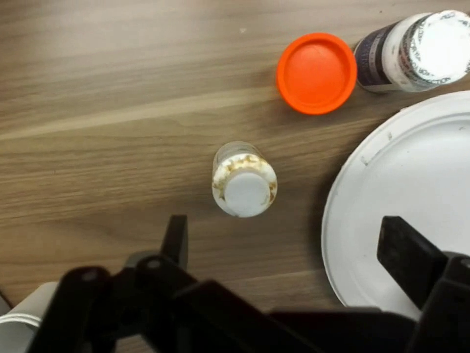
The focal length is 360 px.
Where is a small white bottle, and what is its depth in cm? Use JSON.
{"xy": [245, 175], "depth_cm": 20.3}
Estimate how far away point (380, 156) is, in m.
0.284
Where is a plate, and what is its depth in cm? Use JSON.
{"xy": [436, 169], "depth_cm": 29.6}
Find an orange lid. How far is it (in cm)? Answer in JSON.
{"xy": [316, 70], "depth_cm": 23.1}
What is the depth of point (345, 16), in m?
0.272
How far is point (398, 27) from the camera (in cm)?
21.6
